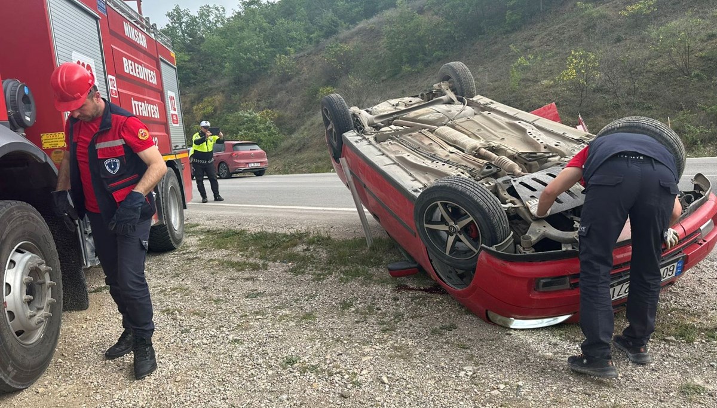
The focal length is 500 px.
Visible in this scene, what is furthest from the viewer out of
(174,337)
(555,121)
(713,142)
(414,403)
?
(713,142)

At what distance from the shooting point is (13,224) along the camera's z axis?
262 cm

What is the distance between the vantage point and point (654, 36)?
16.1 metres

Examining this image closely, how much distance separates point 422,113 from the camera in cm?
520

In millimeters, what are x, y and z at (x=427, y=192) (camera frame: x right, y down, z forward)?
(432, -73, 3109)

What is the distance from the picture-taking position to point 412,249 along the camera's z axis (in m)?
3.74

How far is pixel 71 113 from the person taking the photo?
2.79 m

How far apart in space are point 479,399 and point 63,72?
2.74 meters

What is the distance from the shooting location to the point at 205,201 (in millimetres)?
10406

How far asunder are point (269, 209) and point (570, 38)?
17.5 metres

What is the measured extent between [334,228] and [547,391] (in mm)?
4081

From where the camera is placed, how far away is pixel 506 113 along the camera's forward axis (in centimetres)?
494

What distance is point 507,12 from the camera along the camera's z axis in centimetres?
2473

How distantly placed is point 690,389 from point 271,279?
3.15 meters

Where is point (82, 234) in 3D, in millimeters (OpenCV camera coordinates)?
(-1919, 214, 3457)

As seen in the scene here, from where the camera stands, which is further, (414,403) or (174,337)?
(174,337)

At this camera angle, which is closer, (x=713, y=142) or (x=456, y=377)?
(x=456, y=377)

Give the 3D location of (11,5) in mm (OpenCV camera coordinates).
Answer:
(-2348, -1342, 3357)

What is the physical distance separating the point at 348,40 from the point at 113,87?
32.8 metres

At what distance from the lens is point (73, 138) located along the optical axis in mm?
2898

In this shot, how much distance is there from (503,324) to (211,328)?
6.42ft

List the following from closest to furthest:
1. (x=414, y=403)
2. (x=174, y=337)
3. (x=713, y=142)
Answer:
(x=414, y=403) < (x=174, y=337) < (x=713, y=142)
